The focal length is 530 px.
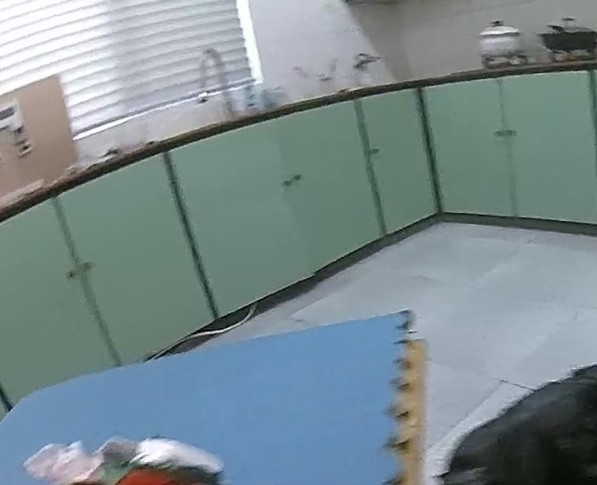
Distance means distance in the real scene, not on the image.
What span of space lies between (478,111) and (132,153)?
1.554m

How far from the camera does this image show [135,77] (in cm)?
232.2

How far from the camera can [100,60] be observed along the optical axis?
87.19 inches

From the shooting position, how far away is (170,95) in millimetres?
2431

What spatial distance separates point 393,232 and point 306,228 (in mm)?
539

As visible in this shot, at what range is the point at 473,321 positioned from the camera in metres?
1.569

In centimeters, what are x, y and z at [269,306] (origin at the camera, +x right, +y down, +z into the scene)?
(-12.2, 26.3, 219.2)

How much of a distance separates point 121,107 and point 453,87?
155.8 cm

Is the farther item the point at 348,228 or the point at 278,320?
the point at 348,228

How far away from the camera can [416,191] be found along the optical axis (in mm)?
2653

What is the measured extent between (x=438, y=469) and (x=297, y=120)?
5.207 ft

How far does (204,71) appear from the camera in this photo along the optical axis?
7.892 feet

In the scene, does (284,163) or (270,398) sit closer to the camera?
(270,398)

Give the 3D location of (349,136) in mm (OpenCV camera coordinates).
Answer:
(214, -485, 2361)

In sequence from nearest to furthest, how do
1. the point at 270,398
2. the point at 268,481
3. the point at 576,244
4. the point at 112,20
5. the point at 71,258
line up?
the point at 268,481 < the point at 270,398 < the point at 71,258 < the point at 576,244 < the point at 112,20

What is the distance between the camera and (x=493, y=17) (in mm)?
2673

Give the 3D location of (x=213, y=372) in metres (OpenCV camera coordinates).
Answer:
(-0.093, 0.133, 0.543)

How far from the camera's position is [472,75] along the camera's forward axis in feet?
7.654

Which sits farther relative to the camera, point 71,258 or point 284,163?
point 284,163

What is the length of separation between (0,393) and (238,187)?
1.163m

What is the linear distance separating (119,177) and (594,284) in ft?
5.575

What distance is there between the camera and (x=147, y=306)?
6.146ft

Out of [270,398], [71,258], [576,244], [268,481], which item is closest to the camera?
[268,481]
